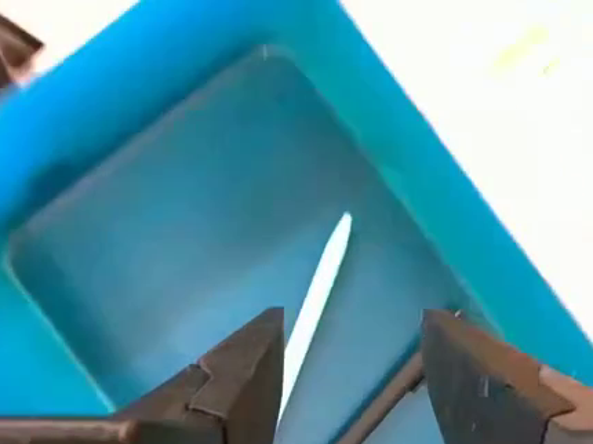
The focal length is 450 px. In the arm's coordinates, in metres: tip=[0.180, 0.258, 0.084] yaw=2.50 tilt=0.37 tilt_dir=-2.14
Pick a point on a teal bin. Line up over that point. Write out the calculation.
Teal bin: pixel (122, 218)
Where the gripper would land: (348, 297)
Gap right in the image ≈ -0.105 m
Gap up in the image ≈ 0.037 m
Image right, in the arm's axes = (cos(yaw), sin(yaw)) = (cos(2.50), sin(2.50)) = (-0.801, 0.598)
Image up, in the arm's axes = (-sin(yaw), cos(yaw)) = (-0.598, -0.801)
Move = gap right × image right + gap up × image up = -0.105 × (-0.801, 0.598) + 0.037 × (-0.598, -0.801) = (0.062, -0.092) m
New position = tip + move = (0.180, 0.258) + (0.062, -0.092) = (0.242, 0.166) m
Distance to move = √(0.062² + (-0.092)²) = 0.111 m
Already lined up (within 0.02 m)? 0.111 ≥ 0.02, so no
